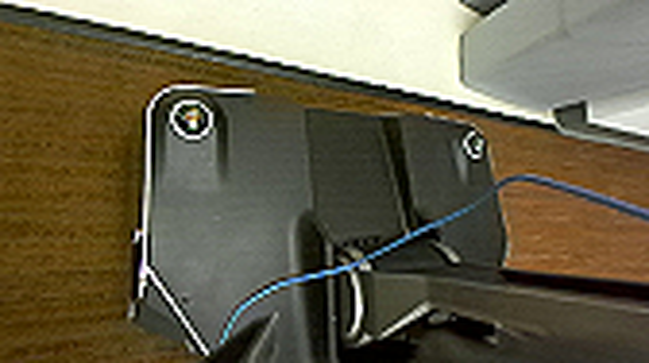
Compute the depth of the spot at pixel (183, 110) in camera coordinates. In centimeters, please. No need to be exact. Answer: 47 centimeters.
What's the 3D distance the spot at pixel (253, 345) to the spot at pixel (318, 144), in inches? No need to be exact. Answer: 20 inches.
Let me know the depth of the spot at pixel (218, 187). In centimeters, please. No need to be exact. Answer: 48 centimeters.
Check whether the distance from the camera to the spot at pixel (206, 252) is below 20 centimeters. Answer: No.
